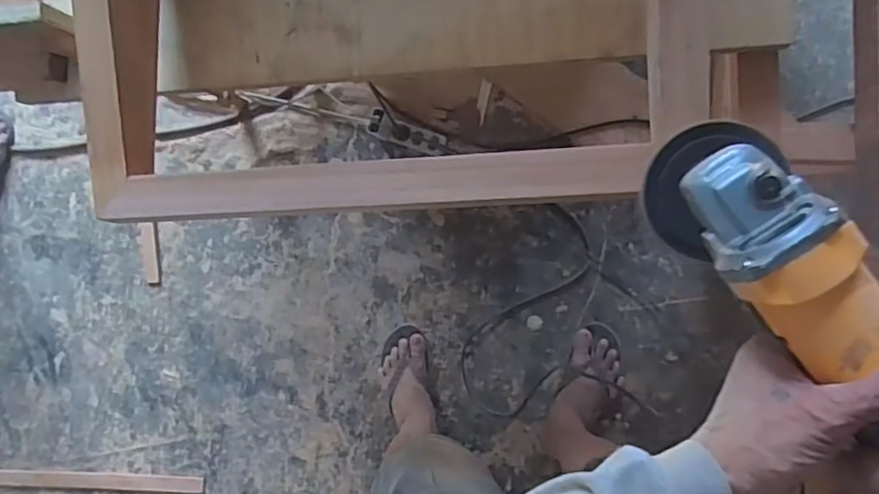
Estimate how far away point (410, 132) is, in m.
1.20
